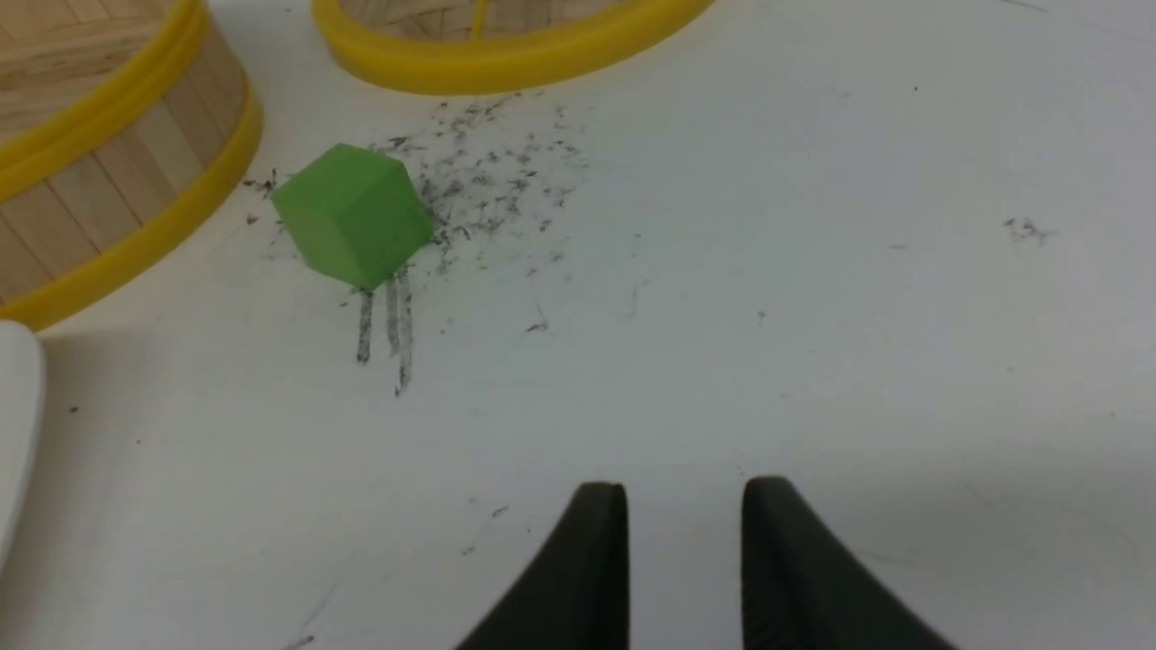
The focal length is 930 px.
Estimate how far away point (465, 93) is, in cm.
41.8
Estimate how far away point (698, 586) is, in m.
0.23
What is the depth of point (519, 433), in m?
0.27
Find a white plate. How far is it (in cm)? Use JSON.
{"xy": [1, 349], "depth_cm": 30.1}
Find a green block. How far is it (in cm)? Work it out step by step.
Position in the image: (349, 207)
Edge pixels: (314, 160), (396, 270)
Apparent size = √((396 - 314)² + (270 - 160)²) = 137 px
True size ≈ 4.7 cm
Distance from the camera = focal length · true size / apparent size = 930 · 4.7 / 137 = 31.9 cm
